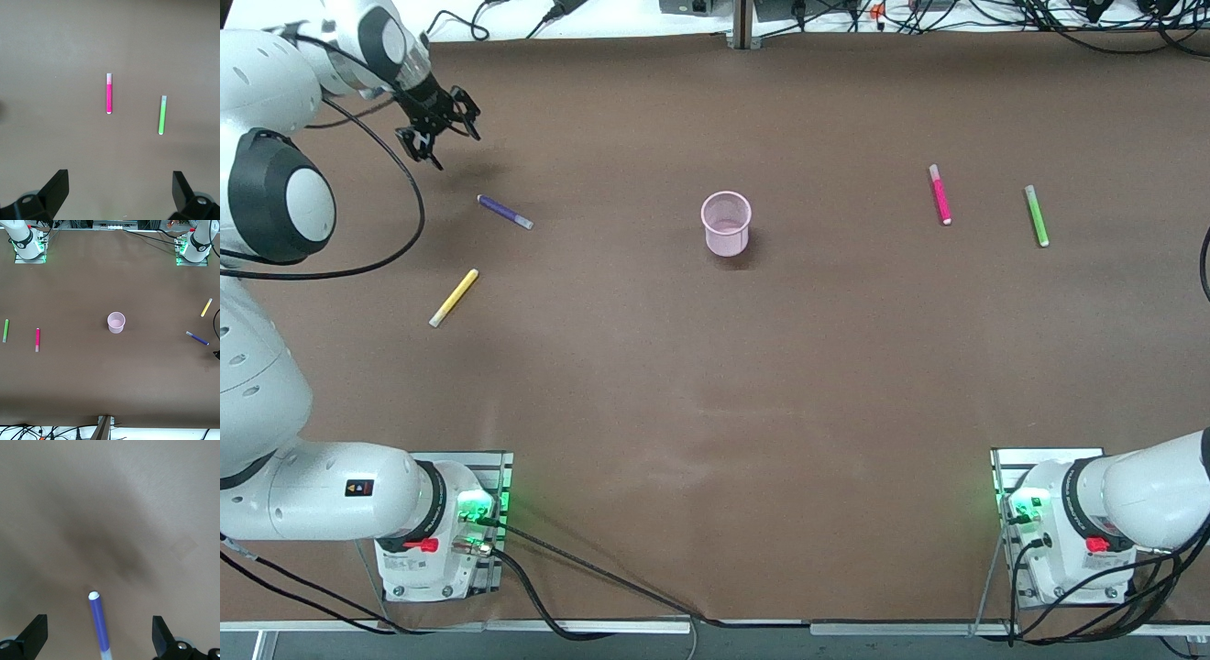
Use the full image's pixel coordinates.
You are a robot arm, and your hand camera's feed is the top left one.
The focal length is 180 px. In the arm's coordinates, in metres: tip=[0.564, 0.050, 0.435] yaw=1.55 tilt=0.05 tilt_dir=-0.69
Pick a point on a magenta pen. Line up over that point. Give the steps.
Magenta pen: at (109, 93)
Going straight down, the gripper lands at: (133, 108)
Gap right in the image ≈ -0.079 m
Gap up in the image ≈ 0.051 m
Image right, in the arm's axes = (cos(yaw), sin(yaw)) = (cos(1.55), sin(1.55)) = (0.021, 1.000)
Image up, in the arm's axes = (-sin(yaw), cos(yaw)) = (-1.000, 0.021)
Move = gap right · image right + gap up · image up = -0.079 · (0.021, 1.000) + 0.051 · (-1.000, 0.021) = (-0.053, -0.078) m
New position = tip + move = (0.564, 0.050) + (-0.053, -0.078) = (0.511, -0.028) m
Distance to move = √((-0.053)² + (-0.078)²) = 0.094 m
Lined up before the move (within 0.02 m)? 0.094 ≥ 0.02, so no
